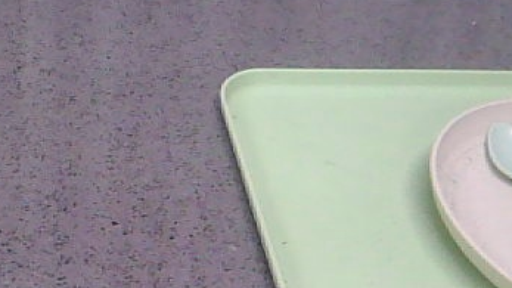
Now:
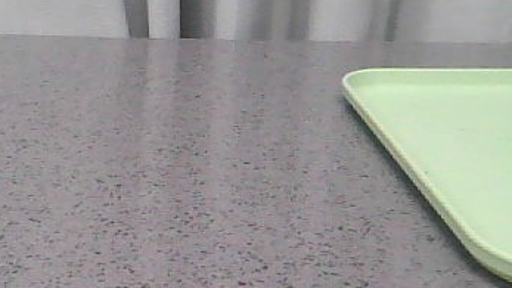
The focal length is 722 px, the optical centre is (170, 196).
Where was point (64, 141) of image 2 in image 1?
out of view
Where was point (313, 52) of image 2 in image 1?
[200, 4]
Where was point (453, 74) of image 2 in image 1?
[332, 74]
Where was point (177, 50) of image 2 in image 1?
[55, 6]
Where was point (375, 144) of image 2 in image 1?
[245, 186]
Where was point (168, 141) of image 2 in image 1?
[38, 186]
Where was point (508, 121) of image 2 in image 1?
[374, 148]
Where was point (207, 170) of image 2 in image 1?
[75, 239]
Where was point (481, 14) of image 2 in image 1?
out of view
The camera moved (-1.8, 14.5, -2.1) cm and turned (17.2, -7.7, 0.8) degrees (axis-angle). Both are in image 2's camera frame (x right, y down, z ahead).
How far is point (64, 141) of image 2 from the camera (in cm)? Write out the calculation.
Match in image 1: out of view, so can't triangulate
Estimated depth ≈ 40.3 cm
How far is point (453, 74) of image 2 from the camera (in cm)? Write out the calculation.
Match in image 1: (332, 74)
Lens distortion: small
With the camera's turn undone = (332, 74) rotated by (-17.2, 7.7, -0.8) degrees = (437, 289)
Parallax in y = 289 - 74 = 215 px
Pixels from centre = 289 - 196 = 93 px
Depth = (focal length × move down - pixels from centre × move ahead) / parallax = (722 × 14.5 - 93 × (-2.1)) / 215 = (10469 - (-195.3)) / 215 = 10664.3 / 215 = 49.6 cm
